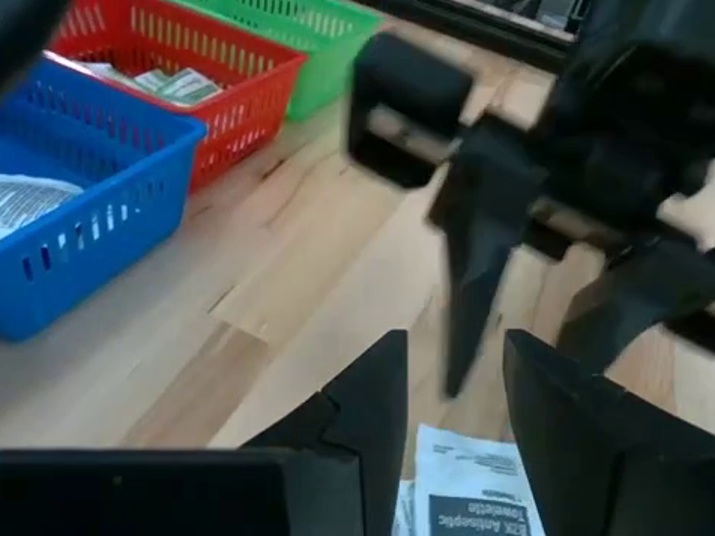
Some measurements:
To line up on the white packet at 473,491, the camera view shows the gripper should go down.
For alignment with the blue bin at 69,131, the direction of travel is left.
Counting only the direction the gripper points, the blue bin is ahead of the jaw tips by 15.5 centimeters.
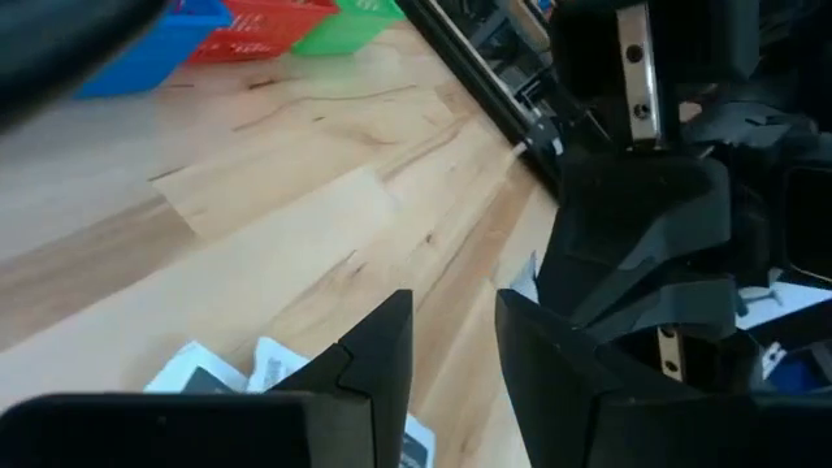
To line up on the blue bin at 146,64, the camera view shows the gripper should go up.
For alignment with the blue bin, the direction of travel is left.
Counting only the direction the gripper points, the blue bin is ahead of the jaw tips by 10.4 centimeters.
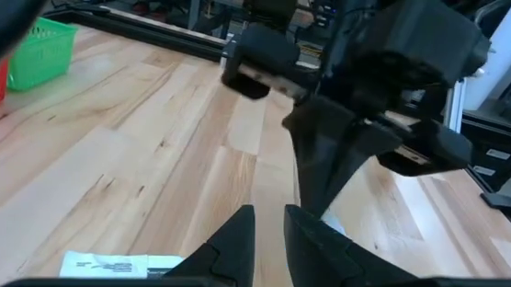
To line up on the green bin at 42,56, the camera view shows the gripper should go up.
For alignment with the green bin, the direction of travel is left.
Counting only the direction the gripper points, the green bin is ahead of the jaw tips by 26.2 centimeters.
